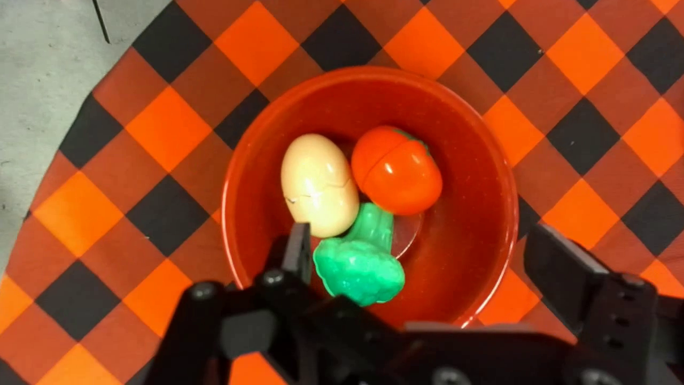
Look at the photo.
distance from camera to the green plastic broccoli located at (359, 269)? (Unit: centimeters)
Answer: 21.4 centimeters
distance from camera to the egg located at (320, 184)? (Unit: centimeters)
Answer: 22.7 centimeters
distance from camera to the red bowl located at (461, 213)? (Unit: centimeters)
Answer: 24.6 centimeters
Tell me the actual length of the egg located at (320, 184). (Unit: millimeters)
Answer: 64 millimeters
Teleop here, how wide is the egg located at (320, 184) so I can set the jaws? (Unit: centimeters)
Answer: 4.2 centimeters
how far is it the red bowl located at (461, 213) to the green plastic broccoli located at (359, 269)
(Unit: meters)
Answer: 0.079 meters
